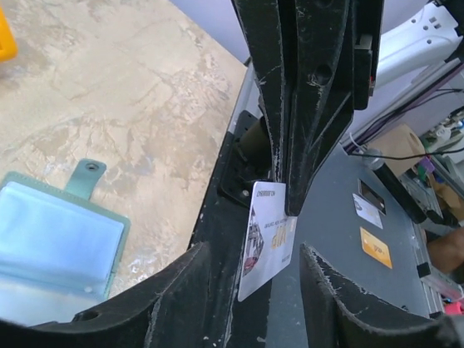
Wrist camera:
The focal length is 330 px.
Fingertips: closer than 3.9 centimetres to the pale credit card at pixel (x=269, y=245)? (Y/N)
Y
